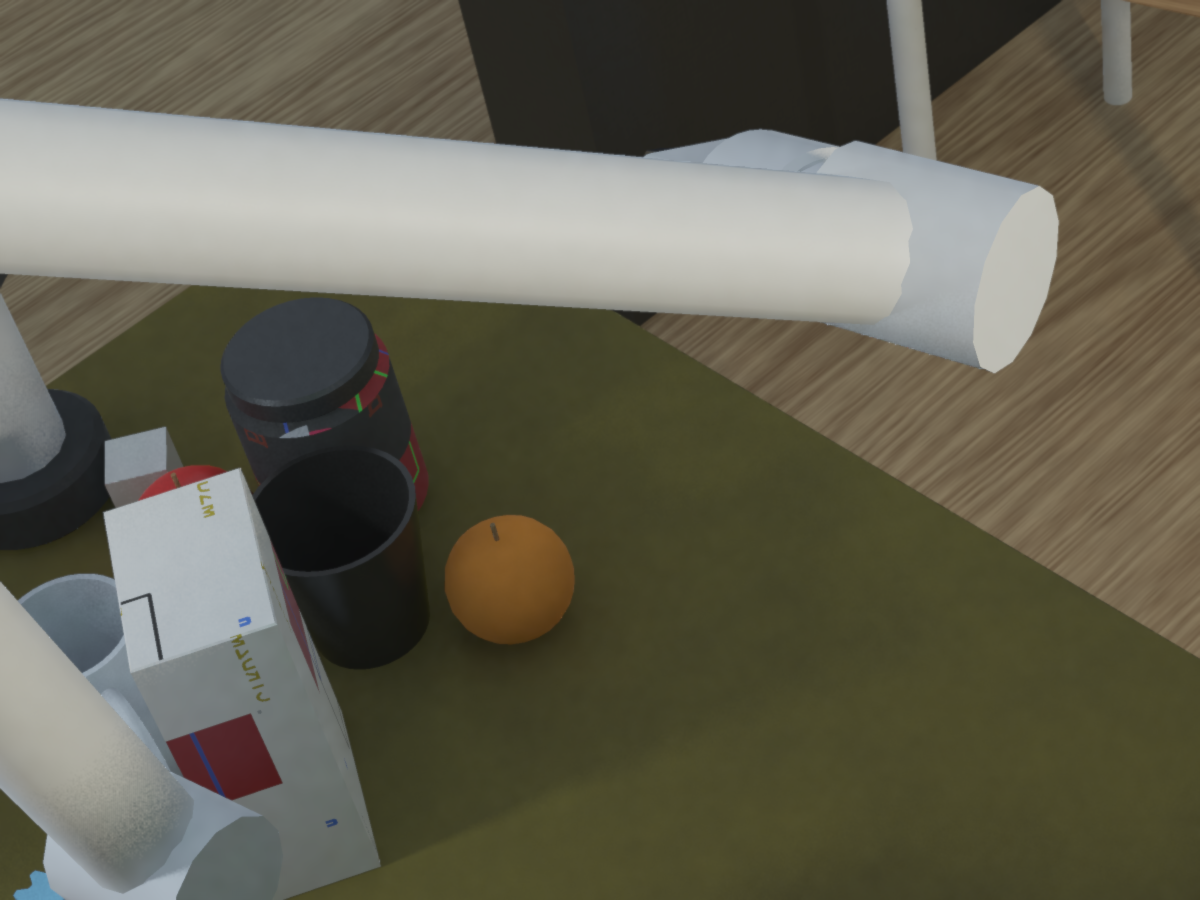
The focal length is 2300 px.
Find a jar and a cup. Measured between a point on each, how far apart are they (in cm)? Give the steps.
Jar: pixel (315, 388), depth ≈ 108.9 cm
Cup: pixel (339, 529), depth ≈ 112.3 cm
Offset in the image plane ≈ 6.8 cm
Depth offset = 112.3 − 108.9 = 3.4 cm
Total distance = √(offset in the image plane² + depth offset²) = √(6.8² + 3.4²) = 7.6 cm
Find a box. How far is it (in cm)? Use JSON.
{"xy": [238, 674], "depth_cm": 91.7}
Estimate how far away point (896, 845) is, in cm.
98.2
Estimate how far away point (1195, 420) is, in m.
2.02
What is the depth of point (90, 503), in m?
1.21
